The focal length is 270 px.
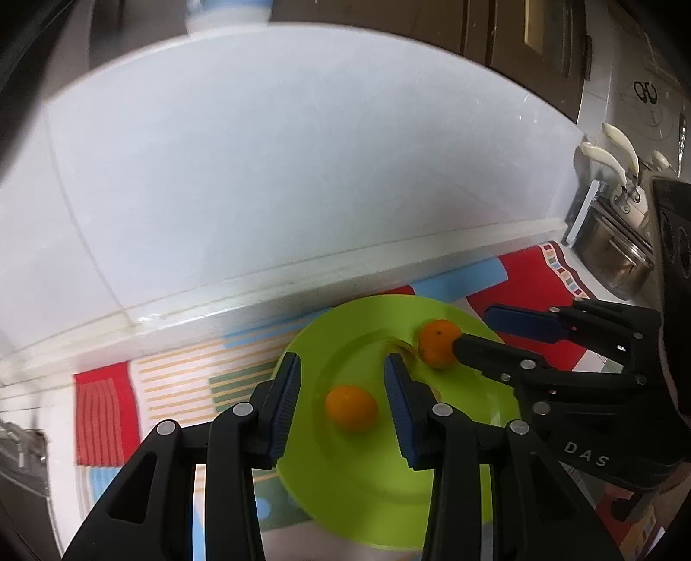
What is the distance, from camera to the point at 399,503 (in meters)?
0.13

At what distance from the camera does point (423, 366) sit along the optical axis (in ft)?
0.70

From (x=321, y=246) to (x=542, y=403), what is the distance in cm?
19.2

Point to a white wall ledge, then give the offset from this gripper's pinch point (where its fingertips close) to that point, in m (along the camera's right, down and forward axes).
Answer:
[302,276], offset (-0.034, -0.049, 0.096)

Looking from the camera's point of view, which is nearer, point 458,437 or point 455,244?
point 458,437

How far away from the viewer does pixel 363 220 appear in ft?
0.71

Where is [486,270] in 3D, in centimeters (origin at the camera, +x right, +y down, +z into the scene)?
(18.4, -2.8, 30.3)

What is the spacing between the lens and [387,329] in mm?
233

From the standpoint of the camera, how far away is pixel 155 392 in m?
0.18

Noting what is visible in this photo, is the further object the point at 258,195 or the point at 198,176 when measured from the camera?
the point at 258,195

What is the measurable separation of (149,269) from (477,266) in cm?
34.8

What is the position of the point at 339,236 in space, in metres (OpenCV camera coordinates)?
(-0.002, -0.047, 0.218)

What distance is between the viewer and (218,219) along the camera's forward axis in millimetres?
163

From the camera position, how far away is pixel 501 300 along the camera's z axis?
0.914ft

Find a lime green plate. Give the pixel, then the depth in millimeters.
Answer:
(346, 483), 142 millimeters

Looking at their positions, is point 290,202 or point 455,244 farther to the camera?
point 455,244

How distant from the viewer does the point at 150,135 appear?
103mm

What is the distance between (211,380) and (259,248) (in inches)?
4.57

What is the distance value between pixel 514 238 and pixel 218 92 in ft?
1.25
